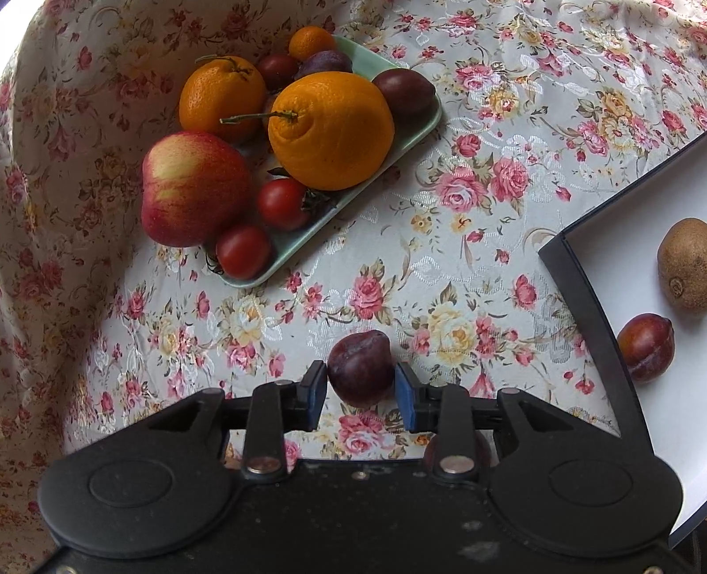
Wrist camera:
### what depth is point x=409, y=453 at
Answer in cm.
16.6 centimetres

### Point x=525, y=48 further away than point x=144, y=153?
No

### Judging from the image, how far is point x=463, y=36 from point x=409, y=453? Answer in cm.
29.7 centimetres

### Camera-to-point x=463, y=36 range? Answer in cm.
19.4 centimetres

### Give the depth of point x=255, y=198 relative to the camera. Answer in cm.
20.6 centimetres

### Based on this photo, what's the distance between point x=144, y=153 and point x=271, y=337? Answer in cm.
18.5 centimetres

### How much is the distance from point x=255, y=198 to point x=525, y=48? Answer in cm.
23.0 centimetres

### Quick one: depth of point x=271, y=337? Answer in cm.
19.7 centimetres

